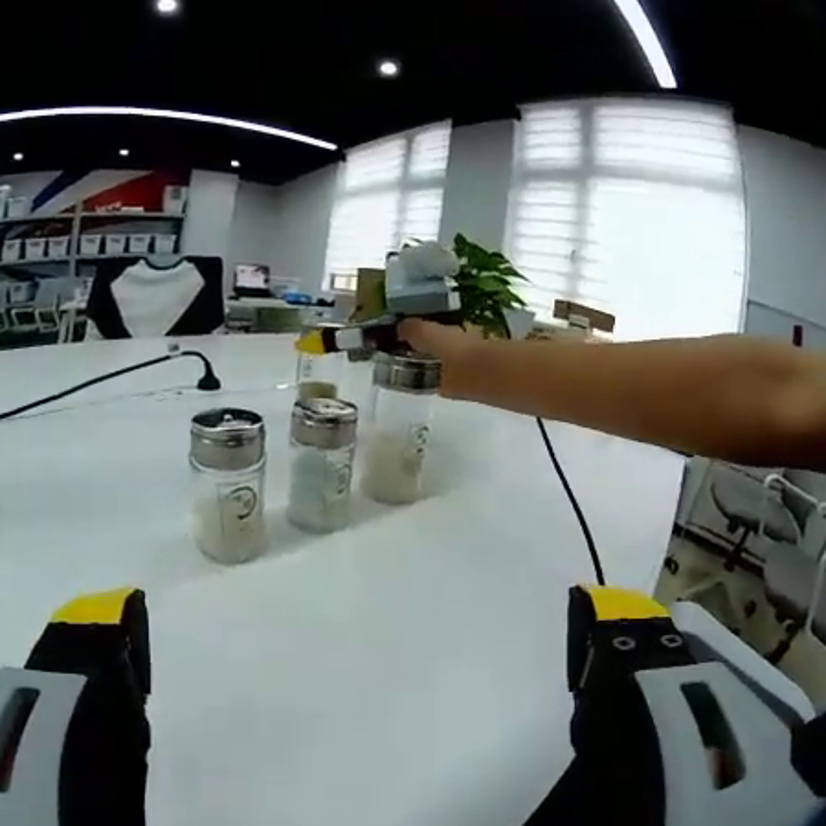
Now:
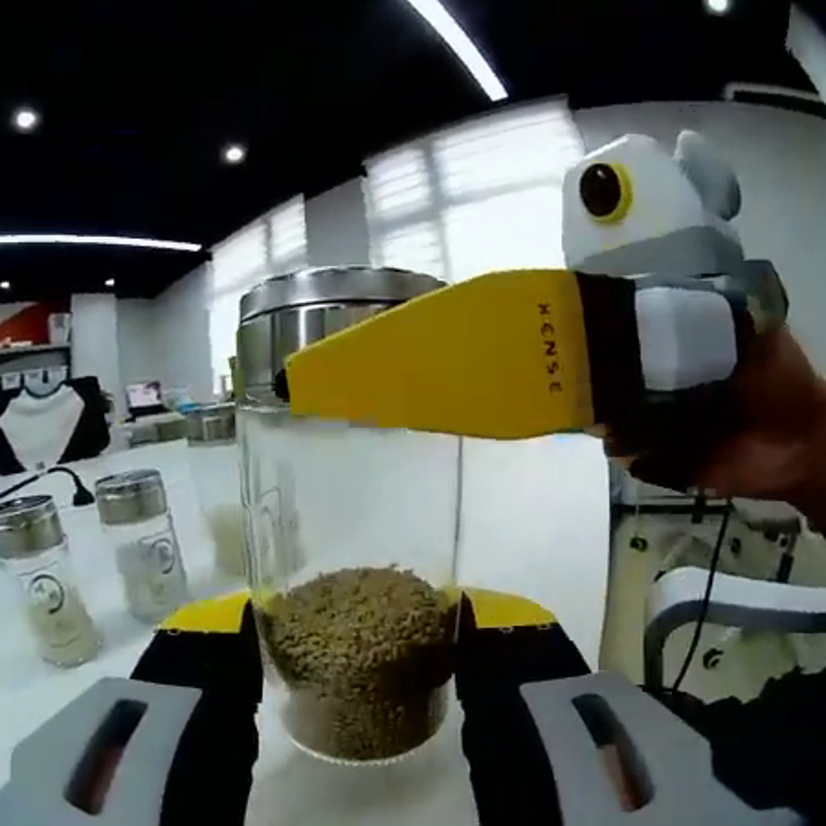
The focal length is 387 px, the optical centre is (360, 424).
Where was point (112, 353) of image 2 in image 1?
[226, 231]
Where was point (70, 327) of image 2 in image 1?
[186, 200]
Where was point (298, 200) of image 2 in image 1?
[445, 125]
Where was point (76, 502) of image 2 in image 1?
[200, 385]
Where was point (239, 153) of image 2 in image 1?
[393, 68]
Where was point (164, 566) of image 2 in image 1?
[339, 487]
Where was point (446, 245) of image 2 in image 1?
[588, 210]
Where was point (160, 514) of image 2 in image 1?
[348, 444]
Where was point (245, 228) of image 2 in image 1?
[384, 139]
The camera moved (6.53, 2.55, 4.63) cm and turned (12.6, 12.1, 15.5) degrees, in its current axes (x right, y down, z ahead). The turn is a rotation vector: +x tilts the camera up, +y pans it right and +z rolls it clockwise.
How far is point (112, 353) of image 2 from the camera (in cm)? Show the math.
Match in image 1: (226, 231)
Lens distortion: too large to triangulate
Depth by eye ≈ 426.1 cm
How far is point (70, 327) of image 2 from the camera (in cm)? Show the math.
Match in image 1: (186, 200)
Lens distortion: too large to triangulate
Depth by eye ≈ 378.9 cm
